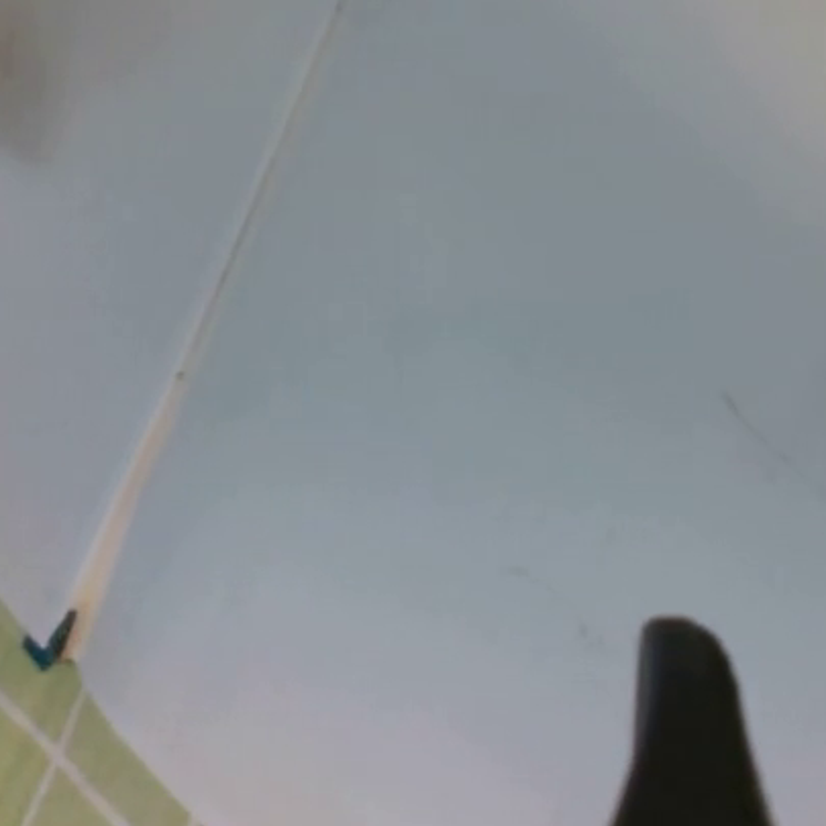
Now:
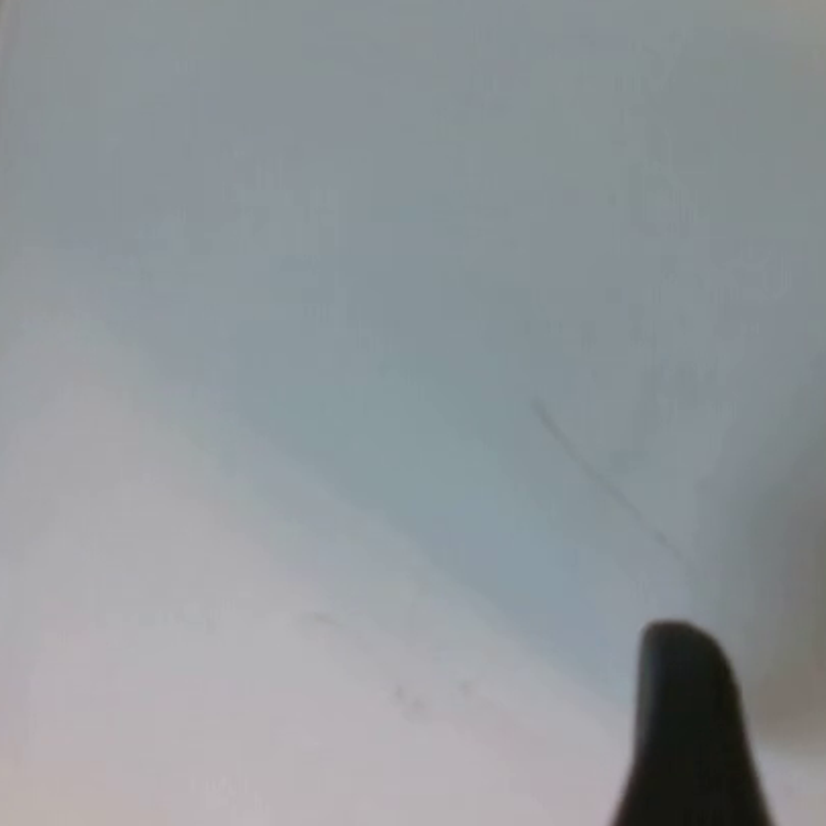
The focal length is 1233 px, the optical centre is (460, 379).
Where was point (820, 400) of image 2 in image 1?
out of view
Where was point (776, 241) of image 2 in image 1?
out of view
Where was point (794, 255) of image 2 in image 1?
out of view
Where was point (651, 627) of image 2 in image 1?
on the gripper
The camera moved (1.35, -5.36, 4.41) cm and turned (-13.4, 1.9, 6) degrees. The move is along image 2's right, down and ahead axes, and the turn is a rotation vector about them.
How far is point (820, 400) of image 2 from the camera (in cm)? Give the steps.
Match in image 1: out of view, so can't triangulate
Estimated depth ≈ 12.8 cm
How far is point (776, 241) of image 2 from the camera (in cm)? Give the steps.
Match in image 1: out of view, so can't triangulate
Estimated depth ≈ 13.0 cm
